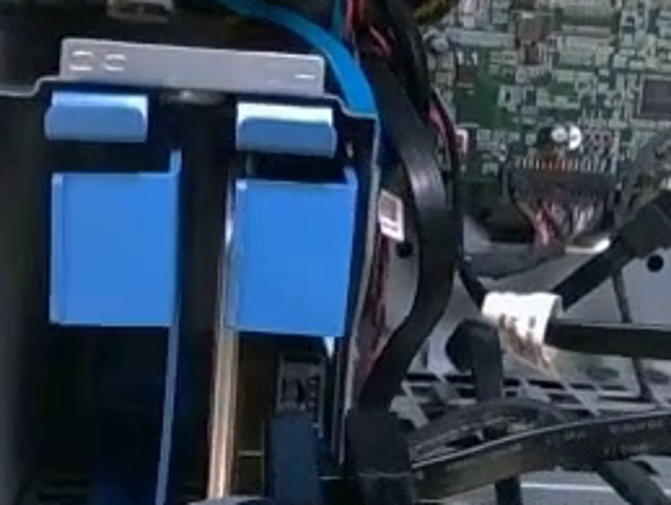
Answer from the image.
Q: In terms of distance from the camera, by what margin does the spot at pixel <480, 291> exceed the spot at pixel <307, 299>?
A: The distance from the camera to the spot at pixel <480, 291> minus the distance to the spot at pixel <307, 299> comes out to 13.5 cm.
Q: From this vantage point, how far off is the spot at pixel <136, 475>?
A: The camera's distance to the spot at pixel <136, 475> comes out to 27.2 cm.
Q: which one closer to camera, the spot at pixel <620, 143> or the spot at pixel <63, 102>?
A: Checking the spot at pixel <620, 143> against the spot at pixel <63, 102>, the one with less depth is the spot at pixel <63, 102>.
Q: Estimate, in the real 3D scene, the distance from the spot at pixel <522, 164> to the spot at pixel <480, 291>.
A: distance from the spot at pixel <522, 164> to the spot at pixel <480, 291> is roughly 4.0 cm
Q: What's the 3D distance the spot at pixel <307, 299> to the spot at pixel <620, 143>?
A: In the real scene, the spot at pixel <307, 299> and the spot at pixel <620, 143> are separated by 17.4 cm, point to point.
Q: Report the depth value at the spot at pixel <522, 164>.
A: In camera coordinates, the spot at pixel <522, 164> has a depth of 31.3 cm.
